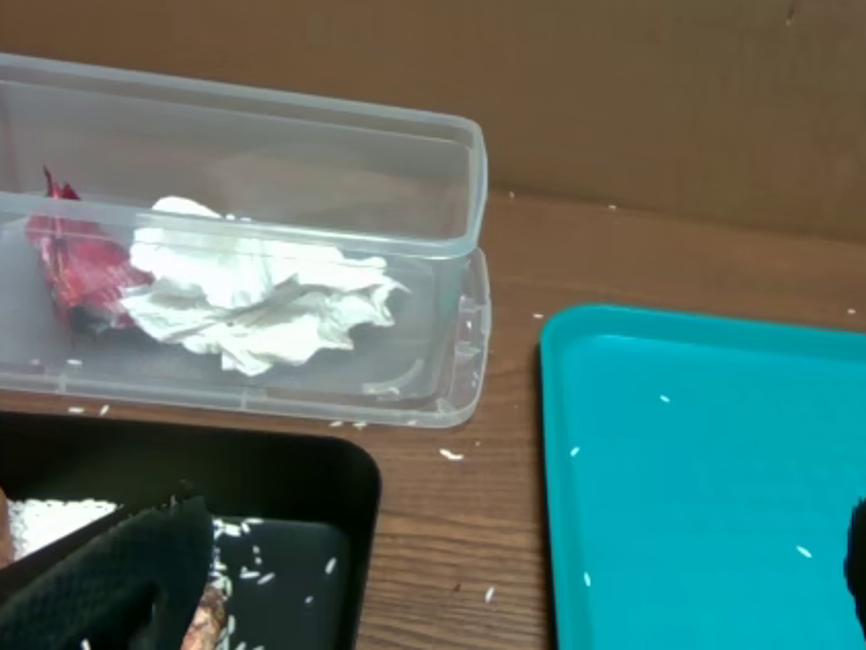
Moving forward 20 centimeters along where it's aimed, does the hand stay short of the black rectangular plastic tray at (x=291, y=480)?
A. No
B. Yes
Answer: A
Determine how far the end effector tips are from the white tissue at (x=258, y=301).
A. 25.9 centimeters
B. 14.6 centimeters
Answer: A
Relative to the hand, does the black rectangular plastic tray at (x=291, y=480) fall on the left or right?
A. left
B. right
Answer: A
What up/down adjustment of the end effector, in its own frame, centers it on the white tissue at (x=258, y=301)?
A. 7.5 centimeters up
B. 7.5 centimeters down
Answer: B
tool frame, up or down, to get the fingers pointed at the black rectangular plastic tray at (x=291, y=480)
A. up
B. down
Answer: B
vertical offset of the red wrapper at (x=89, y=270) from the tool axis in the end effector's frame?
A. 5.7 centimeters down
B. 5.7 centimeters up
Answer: A
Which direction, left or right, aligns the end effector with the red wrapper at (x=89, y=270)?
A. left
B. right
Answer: A
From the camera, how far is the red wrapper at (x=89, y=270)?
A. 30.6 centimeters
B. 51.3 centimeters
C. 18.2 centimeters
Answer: A
